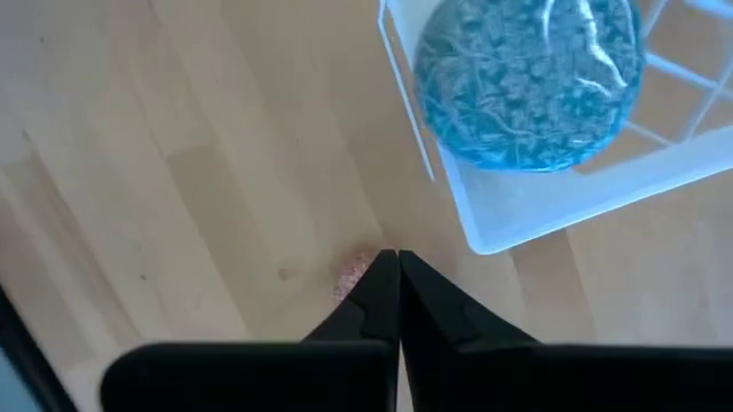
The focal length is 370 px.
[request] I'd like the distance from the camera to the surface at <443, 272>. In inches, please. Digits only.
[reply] 12
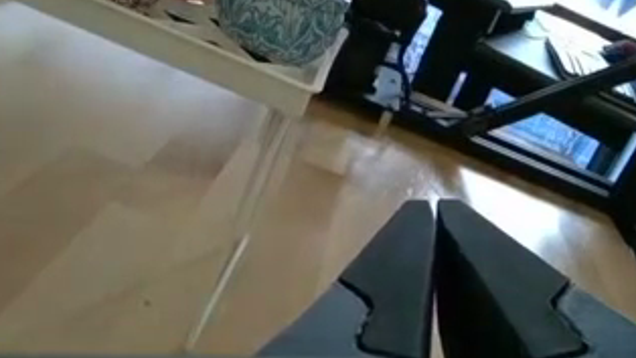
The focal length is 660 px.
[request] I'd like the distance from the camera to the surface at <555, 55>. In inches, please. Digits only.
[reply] 47
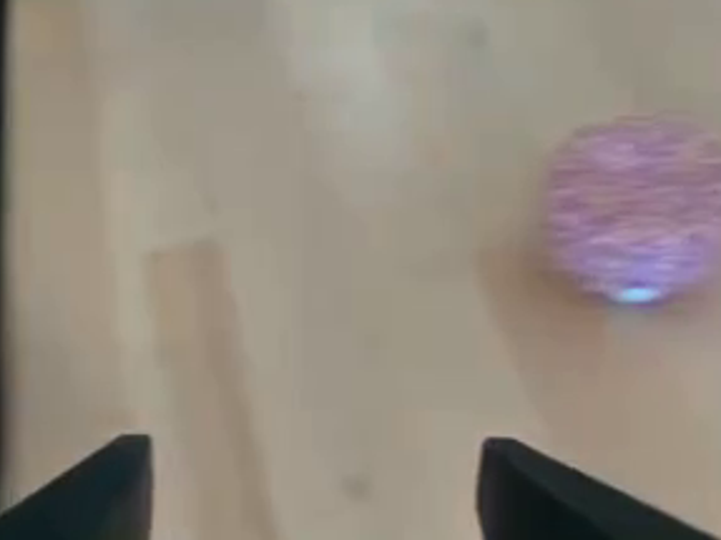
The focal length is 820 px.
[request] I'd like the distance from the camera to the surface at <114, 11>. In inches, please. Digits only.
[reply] 18
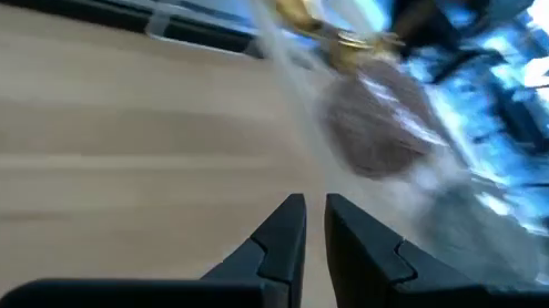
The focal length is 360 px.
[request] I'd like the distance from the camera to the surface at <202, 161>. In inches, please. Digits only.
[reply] 13
